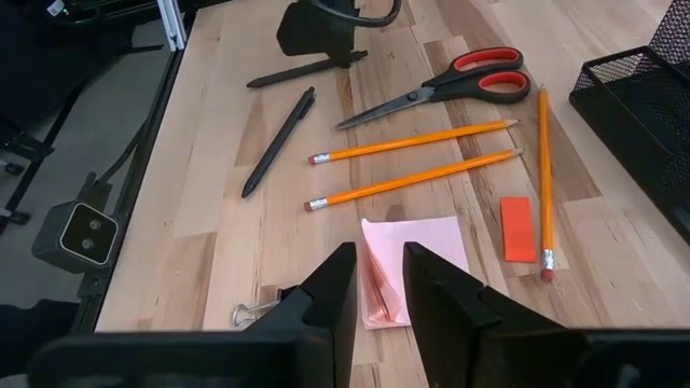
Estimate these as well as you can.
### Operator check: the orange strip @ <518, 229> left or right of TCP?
Right for the orange strip @ <518, 229>.

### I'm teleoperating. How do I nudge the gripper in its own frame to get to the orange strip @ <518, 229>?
Shift 10.9 cm to the right, 5.6 cm down and 13.1 cm forward.

